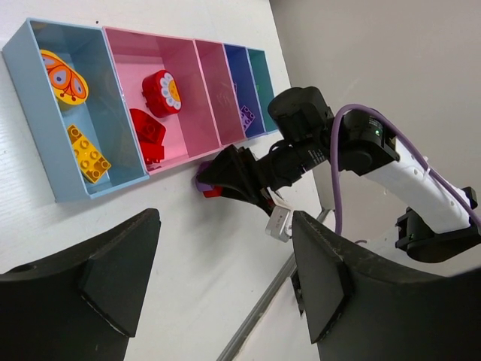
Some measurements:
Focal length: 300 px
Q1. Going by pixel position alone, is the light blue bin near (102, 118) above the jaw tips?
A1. Yes.

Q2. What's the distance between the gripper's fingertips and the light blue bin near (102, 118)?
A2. The gap from the gripper tips to the light blue bin near (102, 118) is around 26.8 cm.

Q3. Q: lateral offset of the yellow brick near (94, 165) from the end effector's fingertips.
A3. The left/right displacement of the yellow brick near (94, 165) relative to the tool tip is 16.0 cm left.

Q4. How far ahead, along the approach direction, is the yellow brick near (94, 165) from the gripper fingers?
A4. In the gripper's forward direction, the gap from the tips to the yellow brick near (94, 165) measures 15.0 cm.

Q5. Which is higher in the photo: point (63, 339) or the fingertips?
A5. In the photo, the fingertips appear higher than point (63, 339).

